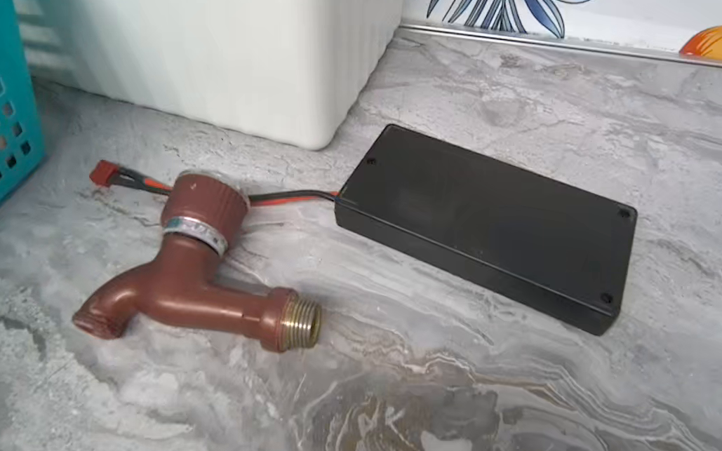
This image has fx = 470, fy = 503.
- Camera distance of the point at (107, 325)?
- 21.6 cm
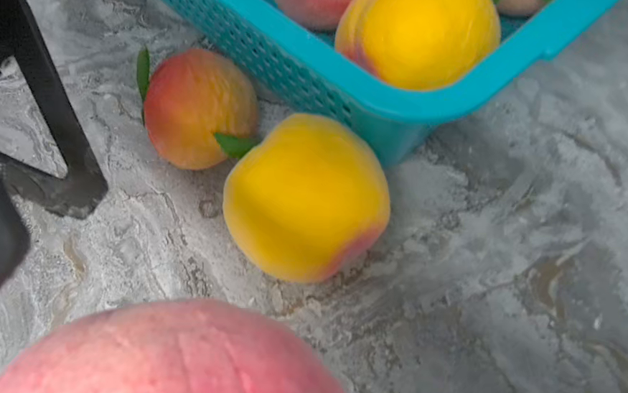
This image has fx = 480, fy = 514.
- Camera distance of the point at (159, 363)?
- 6.7 cm
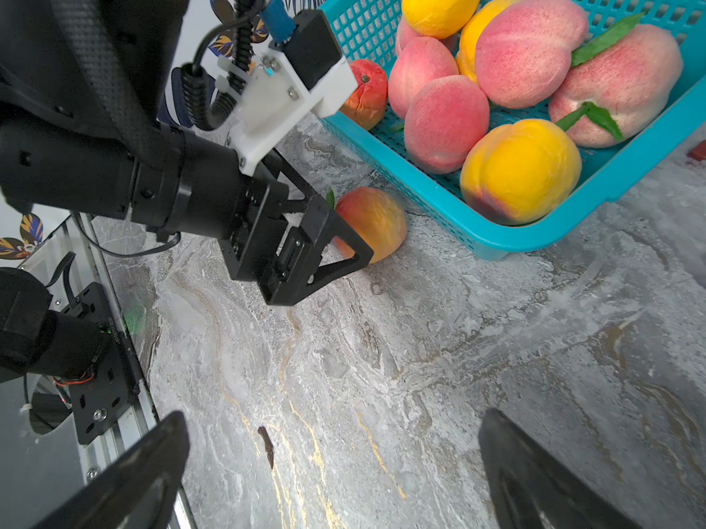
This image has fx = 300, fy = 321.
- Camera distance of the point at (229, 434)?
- 27.3 cm
